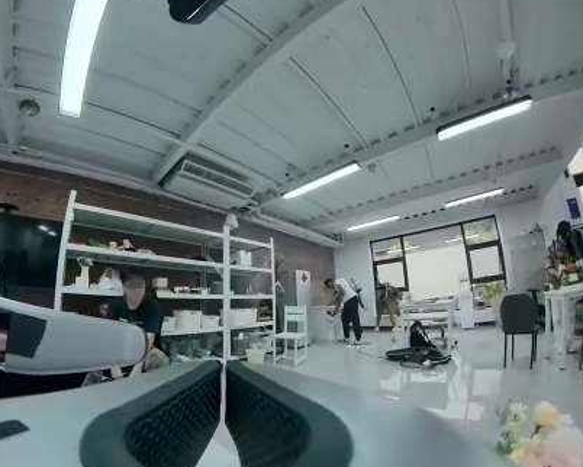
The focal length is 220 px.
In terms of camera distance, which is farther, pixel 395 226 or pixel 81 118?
pixel 395 226

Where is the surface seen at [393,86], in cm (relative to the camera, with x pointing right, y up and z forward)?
(112.5, 150.0, 208.9)

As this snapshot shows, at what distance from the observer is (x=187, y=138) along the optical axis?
2.175 meters

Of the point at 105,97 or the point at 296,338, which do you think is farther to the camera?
the point at 296,338

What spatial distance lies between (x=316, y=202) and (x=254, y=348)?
3.081 meters

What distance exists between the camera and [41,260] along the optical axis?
4.016ft

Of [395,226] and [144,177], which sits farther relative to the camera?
[395,226]

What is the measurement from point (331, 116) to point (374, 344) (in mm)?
3923

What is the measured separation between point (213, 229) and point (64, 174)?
2454 mm

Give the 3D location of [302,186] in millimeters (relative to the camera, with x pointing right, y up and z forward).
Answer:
(169, 684, 3241)

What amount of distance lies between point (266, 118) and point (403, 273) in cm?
487.7

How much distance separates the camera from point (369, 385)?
84.71 inches

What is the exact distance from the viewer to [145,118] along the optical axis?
1.931 m

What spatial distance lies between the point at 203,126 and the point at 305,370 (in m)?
3.249

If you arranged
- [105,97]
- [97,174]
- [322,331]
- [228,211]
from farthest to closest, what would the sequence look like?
[322,331] > [228,211] > [97,174] > [105,97]

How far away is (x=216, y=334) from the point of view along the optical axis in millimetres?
2942

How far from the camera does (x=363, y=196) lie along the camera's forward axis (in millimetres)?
4574

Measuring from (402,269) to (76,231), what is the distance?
6.522 m

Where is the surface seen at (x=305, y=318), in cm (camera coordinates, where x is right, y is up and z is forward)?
(24.9, -128.9, 327.7)

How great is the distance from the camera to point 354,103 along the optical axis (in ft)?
7.589

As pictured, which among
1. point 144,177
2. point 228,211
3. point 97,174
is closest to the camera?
point 97,174

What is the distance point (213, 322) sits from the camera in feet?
8.119

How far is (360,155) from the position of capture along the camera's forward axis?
3082mm
